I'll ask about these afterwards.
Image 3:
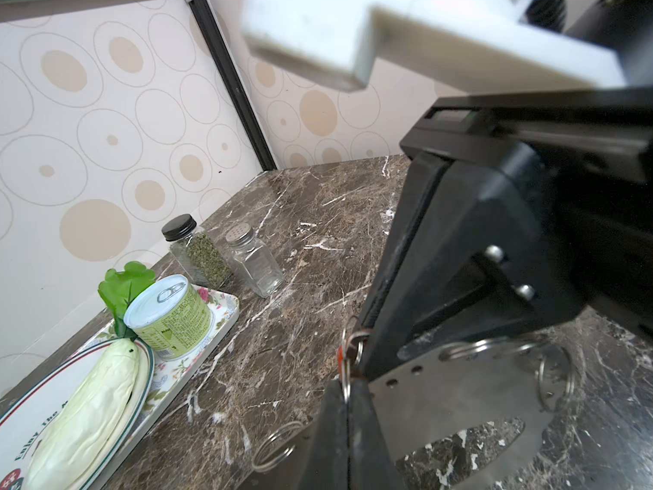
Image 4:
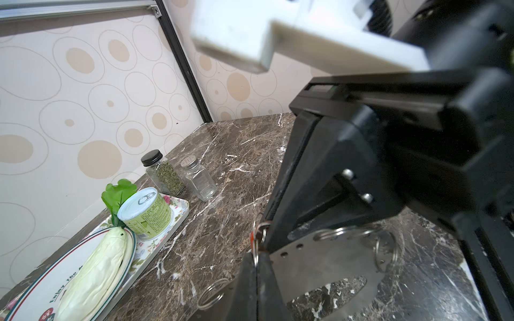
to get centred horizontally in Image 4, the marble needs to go left.
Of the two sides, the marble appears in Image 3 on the right.
